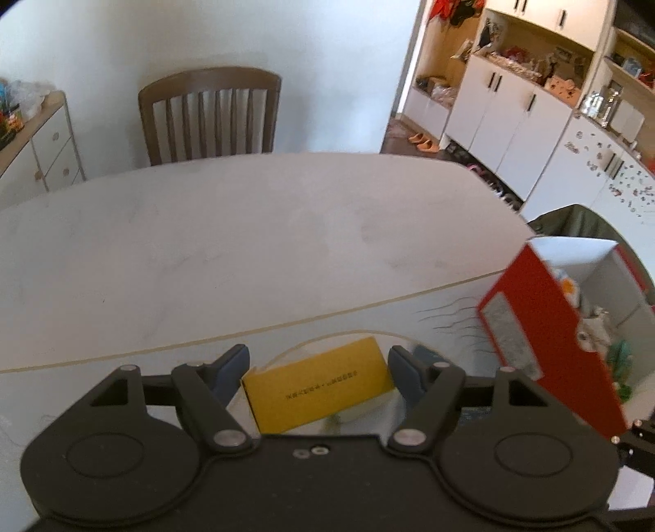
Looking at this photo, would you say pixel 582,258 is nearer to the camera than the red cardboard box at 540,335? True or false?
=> False.
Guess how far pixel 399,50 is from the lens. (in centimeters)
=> 93.3 centimeters.
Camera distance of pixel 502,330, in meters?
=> 0.270 meters.
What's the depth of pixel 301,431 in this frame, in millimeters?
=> 208 millimeters.
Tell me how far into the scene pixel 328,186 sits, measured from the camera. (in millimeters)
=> 410 millimeters.
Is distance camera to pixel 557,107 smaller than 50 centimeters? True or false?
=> False.
